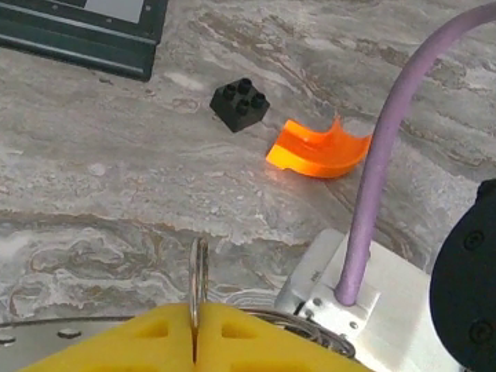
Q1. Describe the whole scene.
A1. A robot's yellow gripper reaches in from the bottom over a grey and brown marbled surface. A small studded block and a bright curved piece lie near each other on the surface, with part of a dark rectangular object at the top left. On the right are a pale metal robot part with a thick cable and a round black part.

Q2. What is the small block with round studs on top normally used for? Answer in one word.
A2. Building

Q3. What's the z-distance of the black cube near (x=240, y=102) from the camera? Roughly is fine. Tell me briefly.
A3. It's roughly 40 centimeters from the lens.

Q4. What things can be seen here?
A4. A black toy block, a curved orange piece, part of a dark tray-like object, a purple cable, and yellow and metal robot parts are in view.

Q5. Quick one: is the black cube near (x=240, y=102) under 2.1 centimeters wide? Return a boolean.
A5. False

